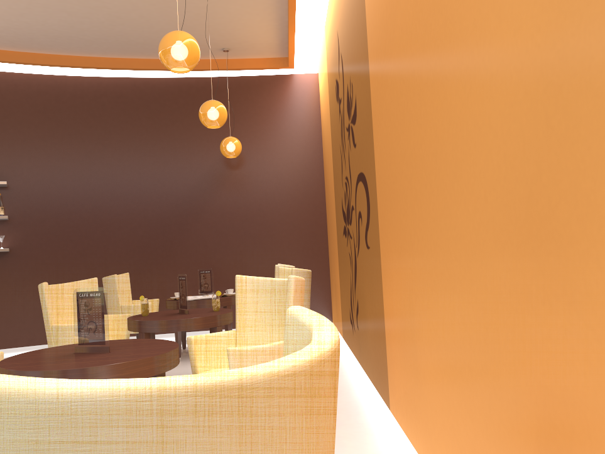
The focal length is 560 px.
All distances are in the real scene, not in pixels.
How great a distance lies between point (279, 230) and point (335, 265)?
4.39ft

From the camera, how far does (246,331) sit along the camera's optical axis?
346 centimetres

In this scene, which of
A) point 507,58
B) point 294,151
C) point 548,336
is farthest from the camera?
point 294,151

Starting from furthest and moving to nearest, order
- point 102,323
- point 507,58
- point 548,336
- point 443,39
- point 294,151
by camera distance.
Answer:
1. point 294,151
2. point 102,323
3. point 443,39
4. point 507,58
5. point 548,336

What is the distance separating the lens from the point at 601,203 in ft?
3.42

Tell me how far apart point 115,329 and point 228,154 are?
10.7 feet

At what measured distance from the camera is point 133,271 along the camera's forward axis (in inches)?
311

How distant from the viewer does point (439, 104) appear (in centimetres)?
207

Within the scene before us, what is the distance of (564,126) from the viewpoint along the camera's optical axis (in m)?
1.16

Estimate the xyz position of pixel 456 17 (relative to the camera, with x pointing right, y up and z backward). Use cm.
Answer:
(50, 68, -182)

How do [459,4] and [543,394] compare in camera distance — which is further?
[459,4]

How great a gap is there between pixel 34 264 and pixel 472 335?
7.06 metres

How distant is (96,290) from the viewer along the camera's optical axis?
9.45 feet

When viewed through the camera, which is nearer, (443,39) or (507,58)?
(507,58)

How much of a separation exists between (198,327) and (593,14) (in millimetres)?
3755

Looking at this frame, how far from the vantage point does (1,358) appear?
3097 millimetres

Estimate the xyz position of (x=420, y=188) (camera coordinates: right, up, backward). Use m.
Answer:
(0.51, 0.17, -2.43)

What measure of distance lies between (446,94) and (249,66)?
6.54 m

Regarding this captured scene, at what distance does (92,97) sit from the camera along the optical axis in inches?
311

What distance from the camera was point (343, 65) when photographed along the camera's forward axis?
16.5 feet

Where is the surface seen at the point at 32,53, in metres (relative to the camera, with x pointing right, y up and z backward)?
(-3.59, 2.31, -7.46)

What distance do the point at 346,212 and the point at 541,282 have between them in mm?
4187

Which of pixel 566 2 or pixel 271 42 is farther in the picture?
pixel 271 42
